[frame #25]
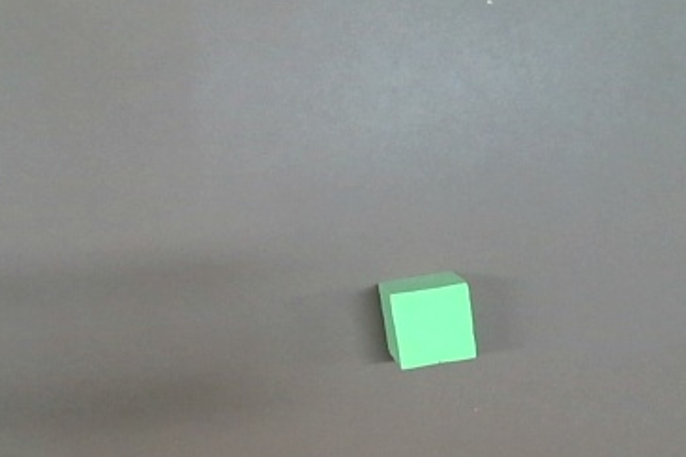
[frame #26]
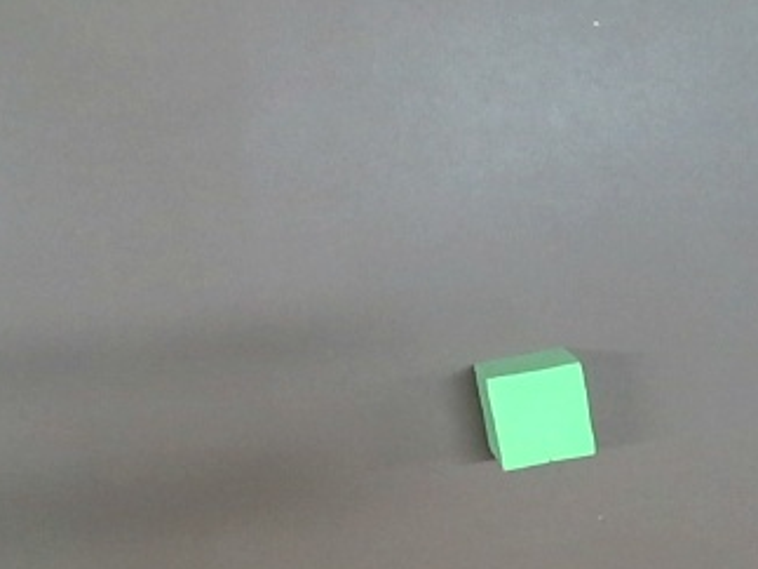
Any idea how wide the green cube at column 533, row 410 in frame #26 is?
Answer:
67 mm
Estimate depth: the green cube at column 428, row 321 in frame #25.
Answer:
546 mm
